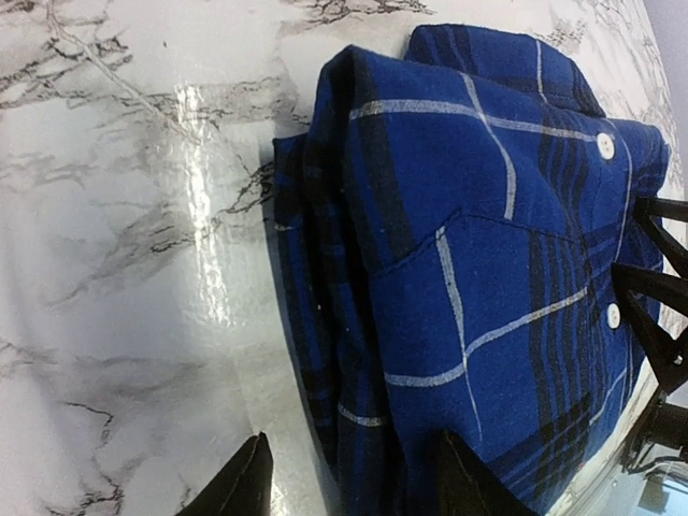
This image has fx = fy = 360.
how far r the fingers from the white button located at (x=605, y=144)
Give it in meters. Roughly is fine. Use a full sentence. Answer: The Euclidean distance from the gripper fingertips to the white button located at (x=605, y=144) is 0.17 m.
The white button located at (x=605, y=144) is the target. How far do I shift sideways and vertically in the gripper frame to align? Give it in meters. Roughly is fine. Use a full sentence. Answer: The gripper should go 0.12 m to the right and 0.08 m up.
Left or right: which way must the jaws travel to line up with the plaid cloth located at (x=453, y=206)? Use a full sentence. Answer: Compared with the jaws, the plaid cloth located at (x=453, y=206) is off to the right.
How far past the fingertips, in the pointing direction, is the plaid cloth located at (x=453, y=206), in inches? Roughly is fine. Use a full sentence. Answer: The fingertips would come level with the plaid cloth located at (x=453, y=206) after a forward move of 1 in.
